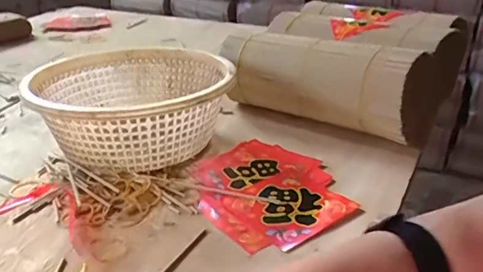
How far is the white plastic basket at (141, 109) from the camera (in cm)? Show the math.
Endpoints: (19, 83), (234, 83)
True span ≈ 30.6 cm
Span in the image = 234 − 19 = 215 px
Focal length ≈ 470 px
Distance from the camera = focal length × true span ÷ span in the image = 470 × 30.6 ÷ 215 = 66.9 cm
